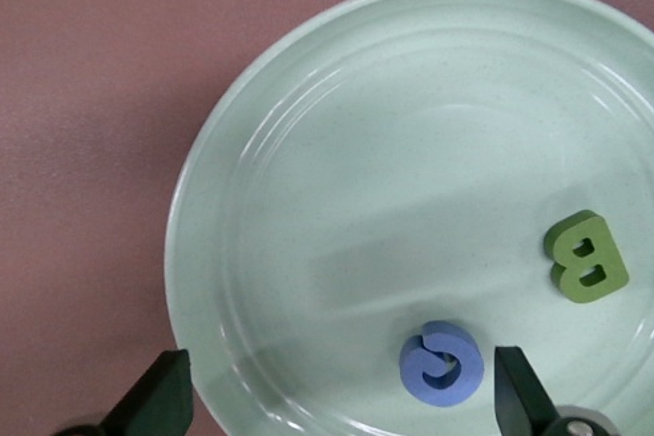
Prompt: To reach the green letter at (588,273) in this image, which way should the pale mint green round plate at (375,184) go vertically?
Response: down

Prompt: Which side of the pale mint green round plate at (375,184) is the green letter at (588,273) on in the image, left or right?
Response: right

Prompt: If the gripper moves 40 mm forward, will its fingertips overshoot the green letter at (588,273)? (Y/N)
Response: Y

